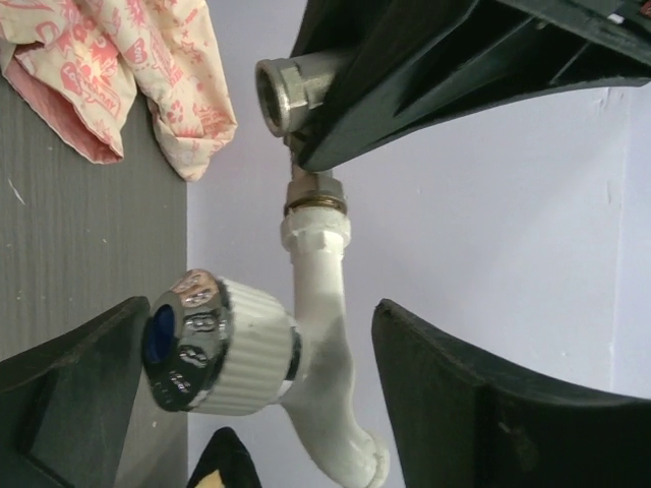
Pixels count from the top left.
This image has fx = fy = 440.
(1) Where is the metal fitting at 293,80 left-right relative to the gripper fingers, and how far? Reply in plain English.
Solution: With respect to the gripper tips, the lateral displacement of the metal fitting at 293,80 is 0.012 m to the right.
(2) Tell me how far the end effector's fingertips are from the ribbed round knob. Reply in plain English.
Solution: Distance from the claw tips to the ribbed round knob is estimated at 0.042 m.
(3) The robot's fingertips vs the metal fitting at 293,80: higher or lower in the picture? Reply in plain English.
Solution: The robot's fingertips are lower in the picture.
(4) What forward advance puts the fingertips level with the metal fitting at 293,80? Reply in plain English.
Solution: The remaining forward travel before the fingers are even with the metal fitting at 293,80 is 0.047 m.
